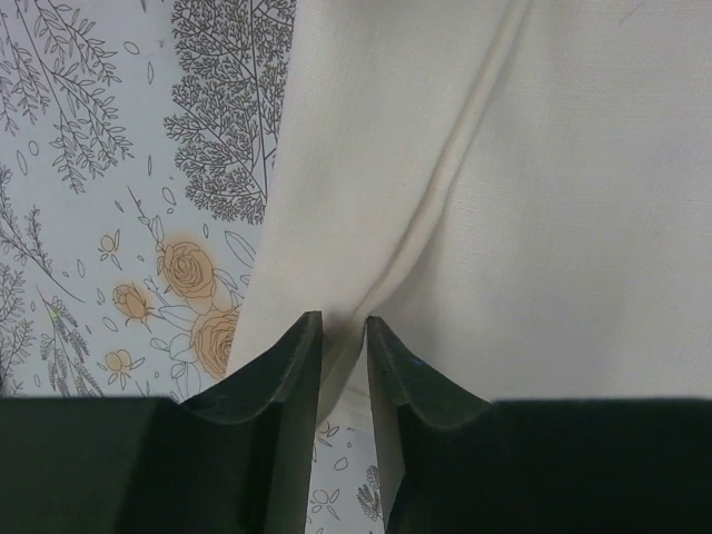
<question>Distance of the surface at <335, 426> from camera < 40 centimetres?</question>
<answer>yes</answer>
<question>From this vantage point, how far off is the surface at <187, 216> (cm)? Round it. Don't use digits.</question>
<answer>nineteen centimetres</answer>
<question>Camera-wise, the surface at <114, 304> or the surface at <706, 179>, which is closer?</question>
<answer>the surface at <706, 179></answer>
